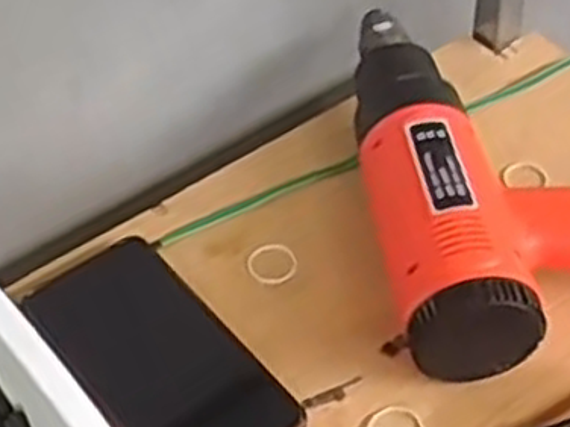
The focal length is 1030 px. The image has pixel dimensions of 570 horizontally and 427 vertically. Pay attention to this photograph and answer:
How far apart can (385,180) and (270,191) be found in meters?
0.089

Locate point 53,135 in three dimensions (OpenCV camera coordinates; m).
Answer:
(-0.137, -0.046, 0.630)

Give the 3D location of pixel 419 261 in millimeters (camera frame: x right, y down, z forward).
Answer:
(69, 24, 523)

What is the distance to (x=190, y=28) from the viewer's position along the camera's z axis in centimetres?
65.9

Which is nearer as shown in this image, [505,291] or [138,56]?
[505,291]

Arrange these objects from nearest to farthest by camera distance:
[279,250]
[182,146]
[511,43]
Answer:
[279,250], [182,146], [511,43]

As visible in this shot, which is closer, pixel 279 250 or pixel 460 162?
pixel 460 162

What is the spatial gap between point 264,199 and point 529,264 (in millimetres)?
176

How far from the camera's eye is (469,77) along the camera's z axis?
0.734 metres

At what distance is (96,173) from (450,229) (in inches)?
9.48

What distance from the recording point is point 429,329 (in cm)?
51.0

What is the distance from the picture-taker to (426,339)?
1.680 ft

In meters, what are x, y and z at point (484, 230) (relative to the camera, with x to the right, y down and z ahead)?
(0.103, 0.009, 0.525)

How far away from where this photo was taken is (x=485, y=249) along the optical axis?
51.4 cm

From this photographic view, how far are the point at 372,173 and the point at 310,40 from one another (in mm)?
172

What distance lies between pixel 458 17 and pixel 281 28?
0.169m

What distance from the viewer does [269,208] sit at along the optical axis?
62.9 cm

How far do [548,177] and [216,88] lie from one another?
0.226 metres

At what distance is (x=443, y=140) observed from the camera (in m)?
0.568

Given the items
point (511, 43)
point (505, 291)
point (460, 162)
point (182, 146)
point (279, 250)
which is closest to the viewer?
point (505, 291)

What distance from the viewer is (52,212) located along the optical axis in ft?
2.112

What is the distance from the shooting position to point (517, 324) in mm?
508

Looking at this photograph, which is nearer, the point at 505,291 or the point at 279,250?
the point at 505,291
